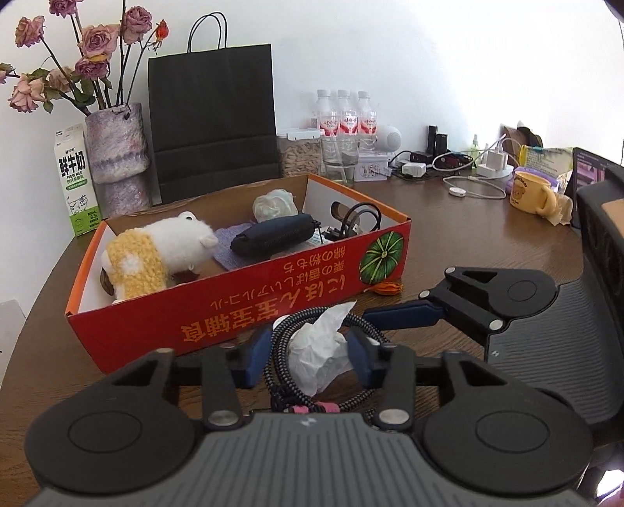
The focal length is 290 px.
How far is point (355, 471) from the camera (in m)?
0.043
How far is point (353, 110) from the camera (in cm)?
69.1
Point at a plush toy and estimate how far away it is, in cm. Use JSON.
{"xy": [139, 261], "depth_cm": 22.9}
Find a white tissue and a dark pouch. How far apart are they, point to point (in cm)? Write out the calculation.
White tissue: pixel (317, 349), depth: about 15.2 cm
Dark pouch: pixel (272, 236), depth: about 26.7 cm
Offset across the image: about 8.0 cm
Depth offset = 26.7 - 15.2 = 11.5 cm
Straight-line distance = sqrt(offset across the image^2 + depth offset^2) = sqrt(8.0^2 + 11.5^2) = 14.0 cm
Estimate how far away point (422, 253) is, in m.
0.373
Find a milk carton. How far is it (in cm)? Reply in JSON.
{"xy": [70, 150], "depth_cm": 40.6}
